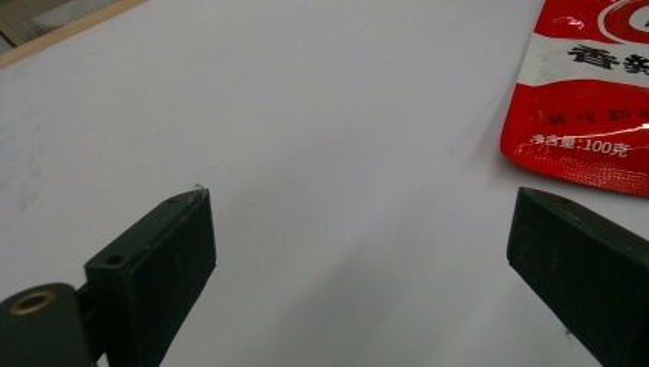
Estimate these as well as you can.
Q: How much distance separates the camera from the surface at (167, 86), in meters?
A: 0.248
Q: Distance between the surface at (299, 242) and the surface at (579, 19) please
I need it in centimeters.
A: 23.7
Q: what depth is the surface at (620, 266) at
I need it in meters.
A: 0.063
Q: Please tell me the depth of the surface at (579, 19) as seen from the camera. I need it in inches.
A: 8.7
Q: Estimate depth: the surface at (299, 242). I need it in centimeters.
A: 16.1
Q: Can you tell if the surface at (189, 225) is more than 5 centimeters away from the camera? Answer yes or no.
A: yes
